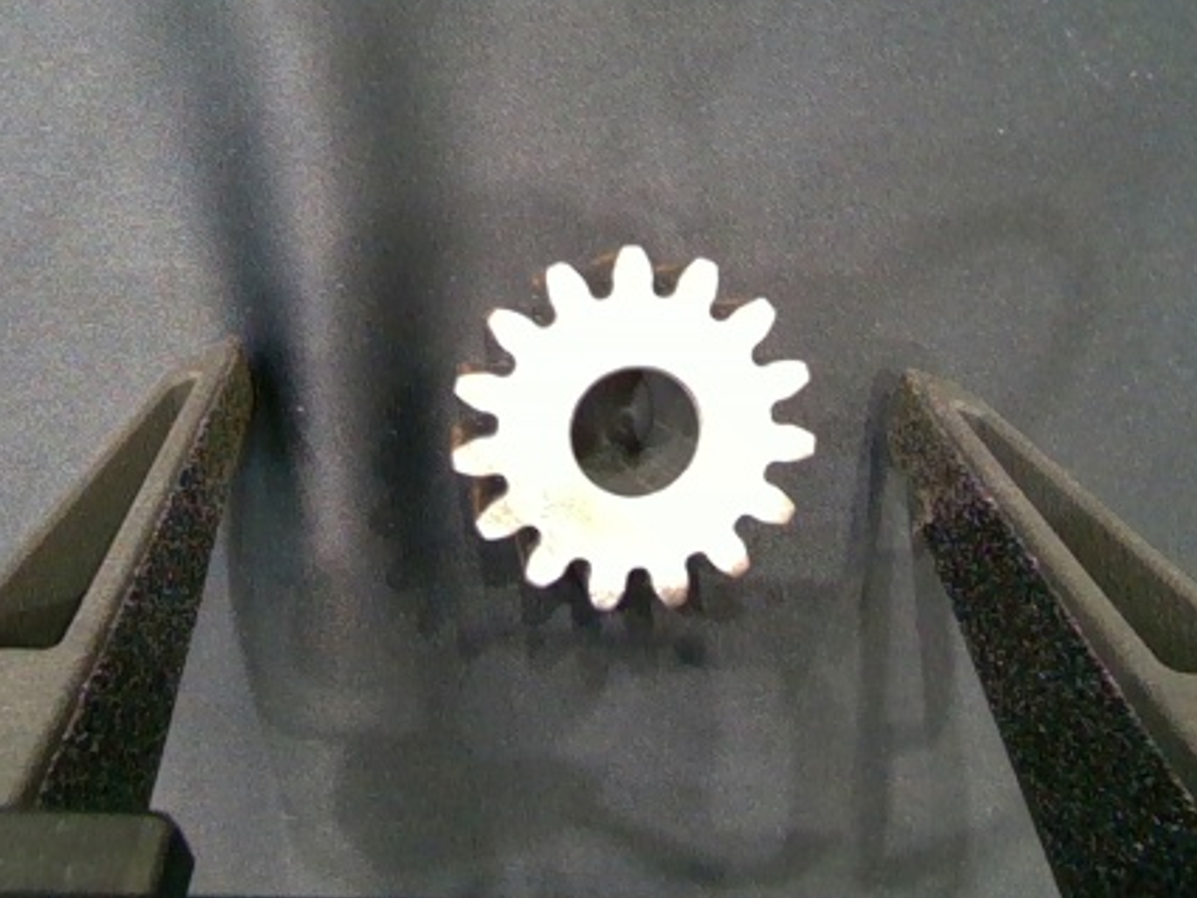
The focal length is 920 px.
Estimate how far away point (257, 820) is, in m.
0.132
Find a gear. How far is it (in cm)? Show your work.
Pixel: (649, 333)
Edges: (618, 258), (643, 567)
Size in the image = √((643 - 618)² + (567 - 258)²) = 310 px
Real size ≈ 3.4 cm
Depth = focal length × real size / size in the image = 920 × 3.4 / 310 = 10.1 cm
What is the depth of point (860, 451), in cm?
12.7
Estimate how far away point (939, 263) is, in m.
0.123
